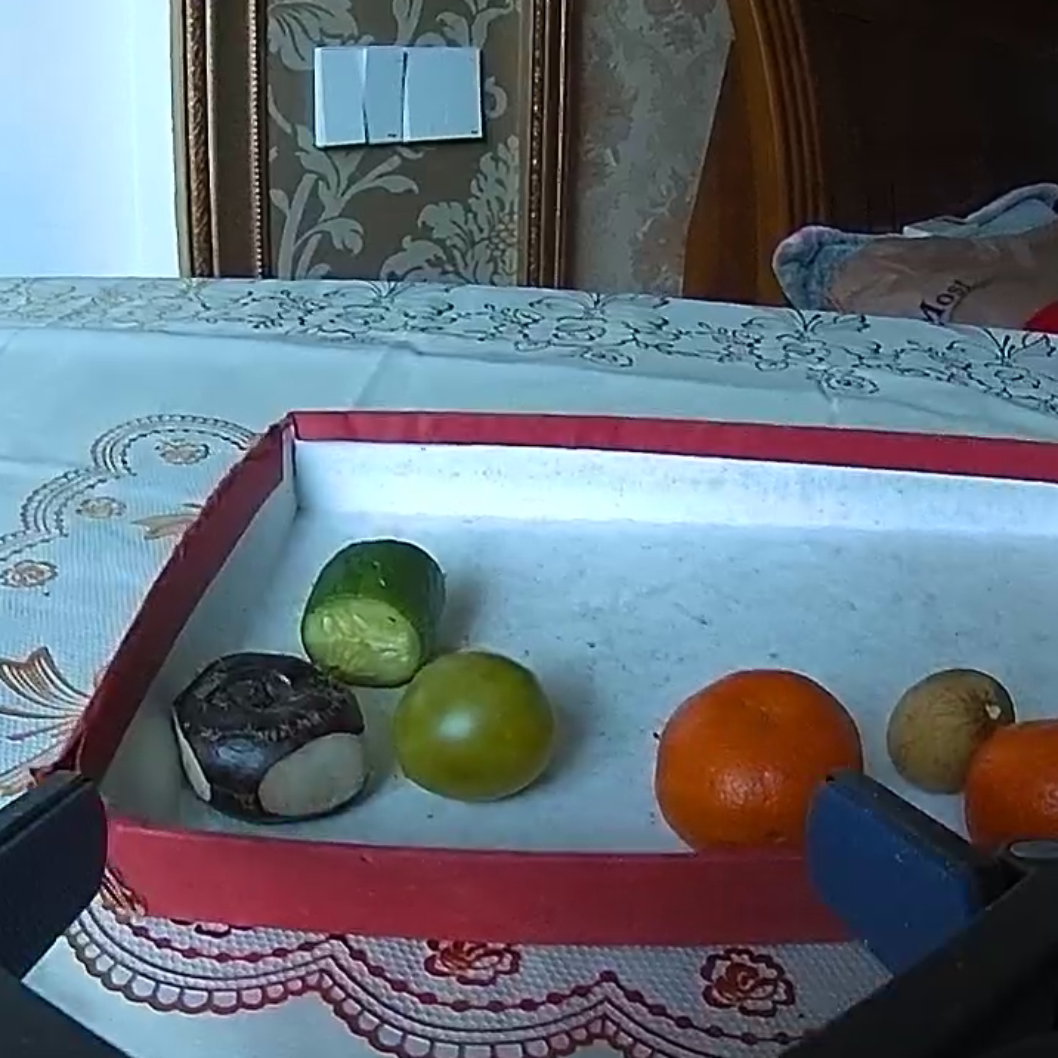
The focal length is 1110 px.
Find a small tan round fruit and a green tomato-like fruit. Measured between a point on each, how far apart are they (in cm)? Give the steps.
Small tan round fruit: at (947, 727), depth ≈ 22.8 cm
Green tomato-like fruit: at (472, 723), depth ≈ 22.9 cm
Gap in the image plane ≈ 10.7 cm
Depth gap = 22.9 - 22.8 = 0.1 cm
Total distance = √(gap in the image plane² + depth gap²) = √(10.7² + 0.1²) = 10.7 cm
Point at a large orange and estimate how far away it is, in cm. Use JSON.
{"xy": [755, 755], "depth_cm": 20.9}
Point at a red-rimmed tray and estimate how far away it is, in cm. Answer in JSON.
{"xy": [472, 887], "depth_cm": 18.9}
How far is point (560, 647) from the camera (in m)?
0.30
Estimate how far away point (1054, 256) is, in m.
1.23
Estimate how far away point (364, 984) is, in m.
0.20
